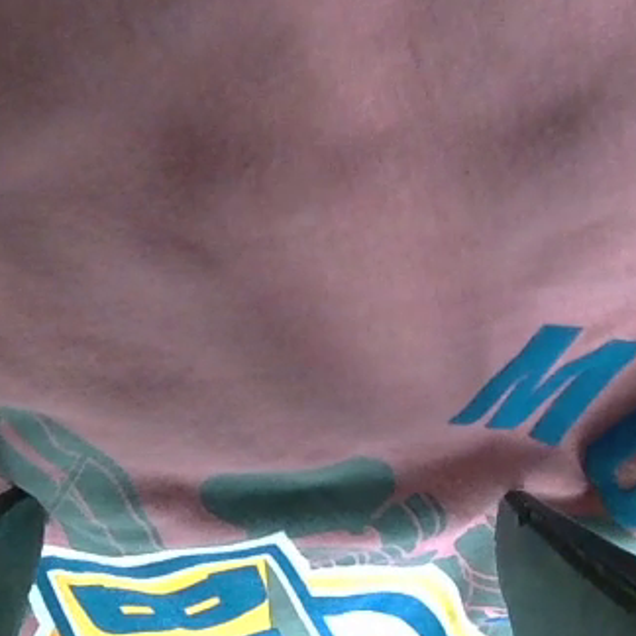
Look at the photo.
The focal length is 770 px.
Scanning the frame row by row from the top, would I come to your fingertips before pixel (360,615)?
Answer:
yes
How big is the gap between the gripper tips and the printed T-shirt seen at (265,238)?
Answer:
5.2 centimeters
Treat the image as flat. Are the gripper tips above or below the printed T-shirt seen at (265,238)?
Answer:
below
